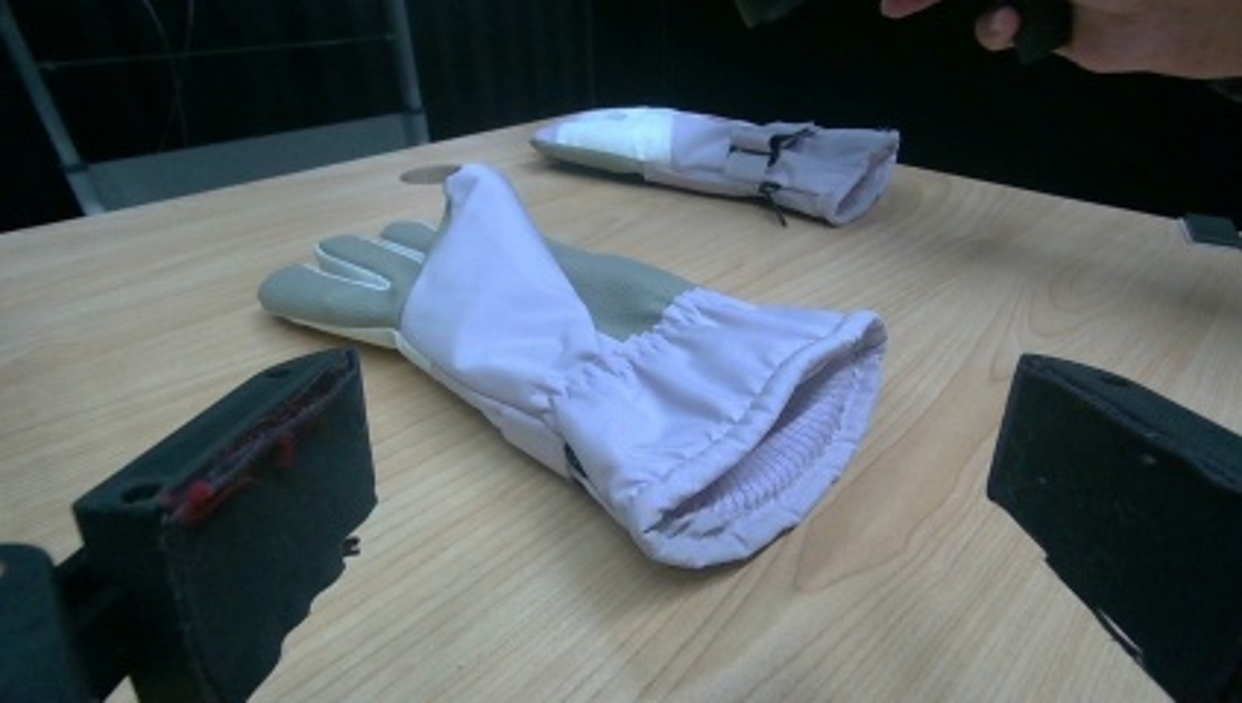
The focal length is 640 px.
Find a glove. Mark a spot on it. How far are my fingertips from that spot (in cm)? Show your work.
Where the fingertips would meet: at (675, 394), depth ≈ 11.4 cm
Glove: at (815, 168), depth ≈ 36.1 cm
Forward = object depth − fingertip depth = 36.1 − 11.4 = 24.7 cm
Right of the fingertips ≈ 10.1 cm
Down from the fingertips ≈ -11.2 cm
Total distance = √(forward² + right² + down²) = √(24.7² + 10.1² + (-11.2)²) = 28.9 cm
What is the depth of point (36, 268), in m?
0.335
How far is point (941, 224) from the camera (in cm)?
36.2
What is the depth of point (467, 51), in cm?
163.6
